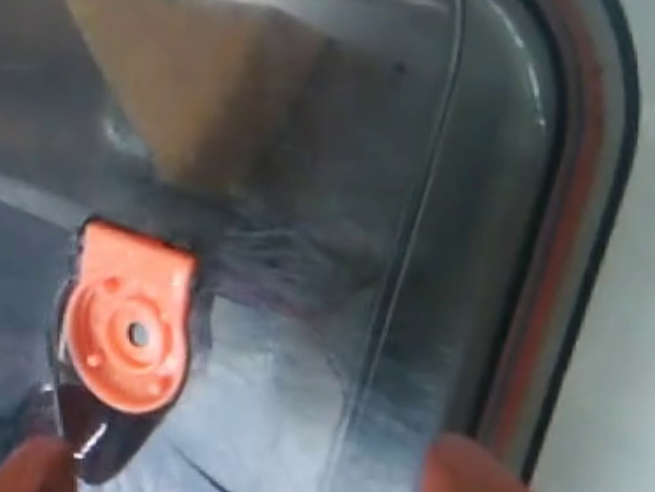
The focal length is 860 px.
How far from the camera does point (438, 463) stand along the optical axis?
109 mm

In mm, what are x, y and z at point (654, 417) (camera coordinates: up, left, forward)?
(-37, -69, 193)

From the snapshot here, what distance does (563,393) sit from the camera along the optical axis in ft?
0.661

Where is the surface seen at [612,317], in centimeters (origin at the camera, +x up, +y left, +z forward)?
(-1.6, -6.2, 19.8)

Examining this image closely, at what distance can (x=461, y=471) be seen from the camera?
105 mm

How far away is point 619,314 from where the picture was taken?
197mm

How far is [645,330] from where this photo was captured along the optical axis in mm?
194

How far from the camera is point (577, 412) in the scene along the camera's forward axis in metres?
0.200

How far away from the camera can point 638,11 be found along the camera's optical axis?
19.7 cm

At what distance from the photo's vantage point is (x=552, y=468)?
0.202 meters

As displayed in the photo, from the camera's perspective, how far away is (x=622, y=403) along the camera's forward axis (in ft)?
0.643
